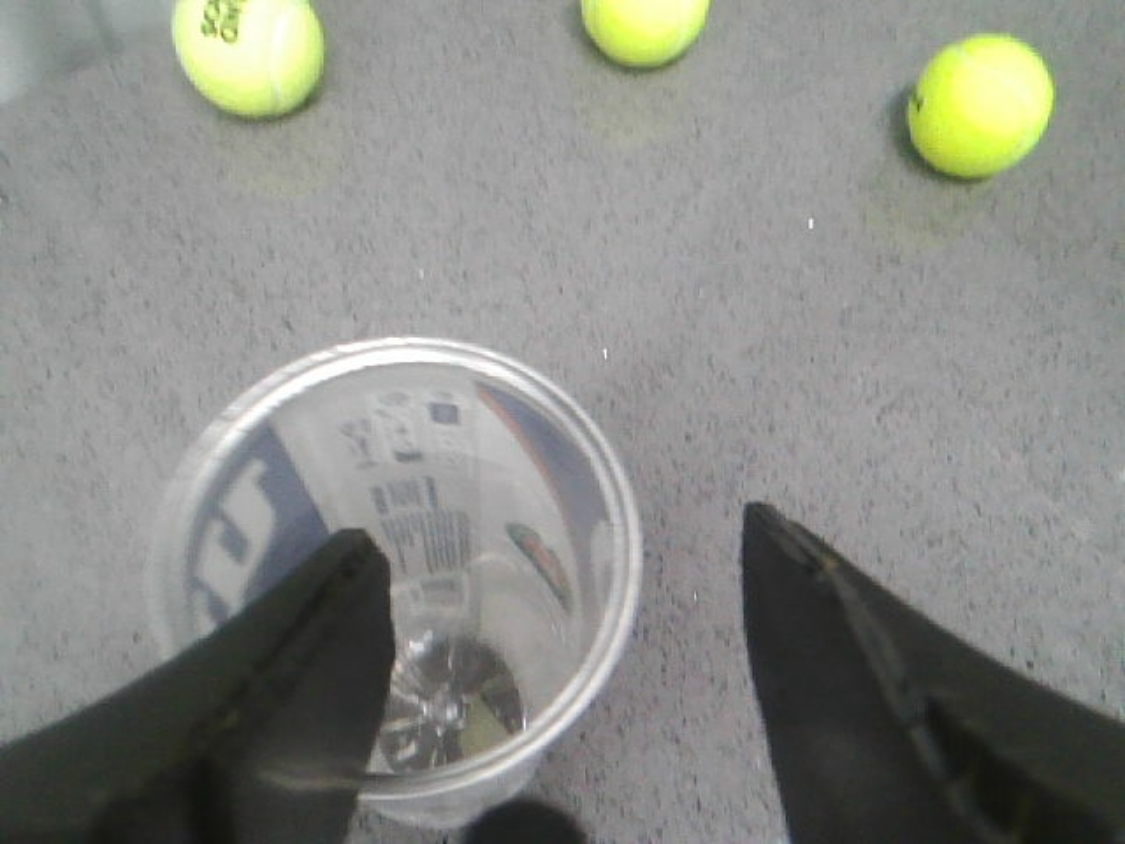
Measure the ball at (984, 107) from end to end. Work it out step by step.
Real size ≈ 6.4 cm
Opposite edges: (921, 76), (1040, 136)
Apparent size = √((1040 − 921)² + (136 − 76)²) = 133 px
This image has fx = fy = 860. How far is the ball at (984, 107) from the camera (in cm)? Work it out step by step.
Distance = focal length × real size ÷ apparent size = 860 × 6.4 ÷ 133 = 41.4 cm
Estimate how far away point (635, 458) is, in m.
0.37
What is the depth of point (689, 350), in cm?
39.9
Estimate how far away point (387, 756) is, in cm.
29.6
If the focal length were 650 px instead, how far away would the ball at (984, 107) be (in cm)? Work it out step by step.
Distance = focal length × real size ÷ apparent size = 650 × 6.4 ÷ 133 = 31.3 cm
